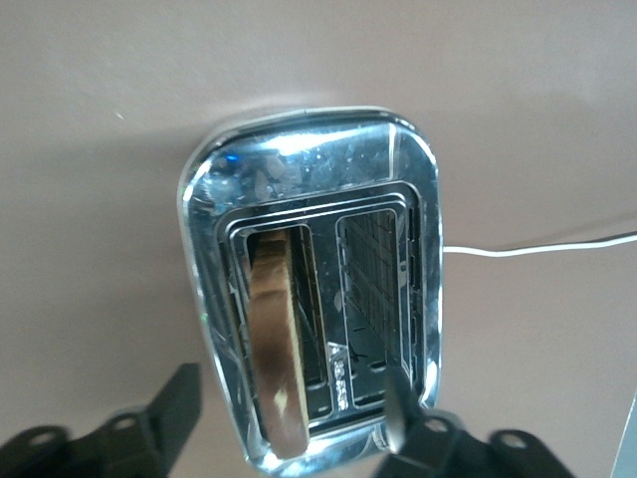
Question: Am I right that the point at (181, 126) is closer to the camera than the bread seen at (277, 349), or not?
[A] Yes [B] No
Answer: B

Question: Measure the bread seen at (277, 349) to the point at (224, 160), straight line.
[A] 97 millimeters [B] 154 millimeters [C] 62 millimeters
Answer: A

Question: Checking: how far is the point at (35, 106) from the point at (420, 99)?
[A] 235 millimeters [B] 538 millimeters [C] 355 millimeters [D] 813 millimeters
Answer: C

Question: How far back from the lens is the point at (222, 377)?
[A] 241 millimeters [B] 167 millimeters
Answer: A

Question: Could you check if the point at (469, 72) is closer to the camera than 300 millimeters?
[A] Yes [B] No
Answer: B

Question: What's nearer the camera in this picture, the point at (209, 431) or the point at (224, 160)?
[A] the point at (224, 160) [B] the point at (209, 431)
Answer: A

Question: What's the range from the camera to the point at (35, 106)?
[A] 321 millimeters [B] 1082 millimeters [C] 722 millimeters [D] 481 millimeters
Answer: A

